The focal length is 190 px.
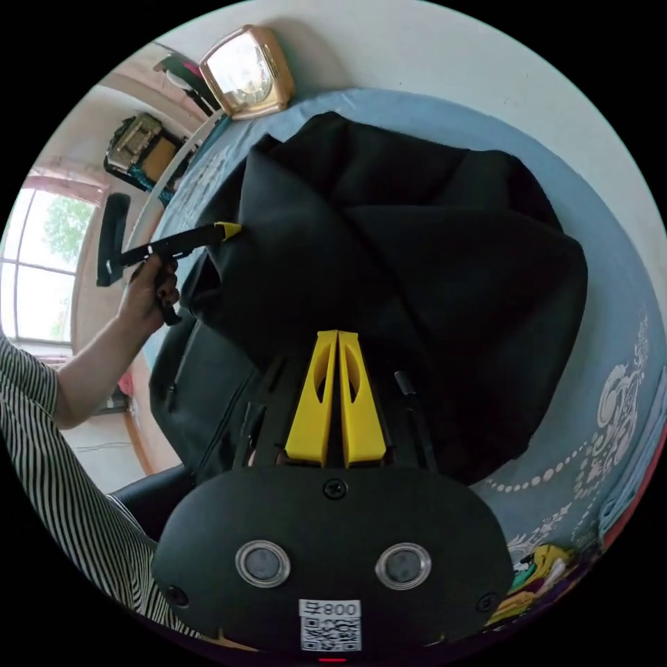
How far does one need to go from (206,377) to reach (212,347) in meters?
0.066

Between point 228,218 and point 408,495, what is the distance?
0.424m

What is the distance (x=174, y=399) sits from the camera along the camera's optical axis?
39.9 centimetres

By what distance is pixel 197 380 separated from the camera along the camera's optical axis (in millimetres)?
361

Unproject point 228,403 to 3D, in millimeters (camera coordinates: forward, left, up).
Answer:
(317, 199, -120)

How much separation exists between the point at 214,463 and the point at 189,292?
368 millimetres

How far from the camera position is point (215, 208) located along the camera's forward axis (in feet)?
0.960

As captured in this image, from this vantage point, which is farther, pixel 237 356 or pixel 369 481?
pixel 237 356

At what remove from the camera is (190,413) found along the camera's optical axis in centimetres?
36.8

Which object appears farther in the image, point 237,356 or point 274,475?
point 237,356

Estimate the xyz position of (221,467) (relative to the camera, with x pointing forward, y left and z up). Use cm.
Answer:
(31.4, 24.4, -27.4)

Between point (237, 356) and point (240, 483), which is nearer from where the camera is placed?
point (240, 483)

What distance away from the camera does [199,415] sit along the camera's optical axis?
353 millimetres

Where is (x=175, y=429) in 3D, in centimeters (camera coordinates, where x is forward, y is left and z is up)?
(39.0, 44.4, -25.1)

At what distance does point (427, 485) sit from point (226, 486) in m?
0.059

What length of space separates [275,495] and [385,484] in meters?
0.031

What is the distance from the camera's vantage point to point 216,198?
0.292m

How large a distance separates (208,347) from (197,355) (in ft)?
0.163

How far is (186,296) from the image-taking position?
1.069ft

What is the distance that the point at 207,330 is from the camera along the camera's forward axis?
1.173 feet

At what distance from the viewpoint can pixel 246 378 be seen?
0.305 metres
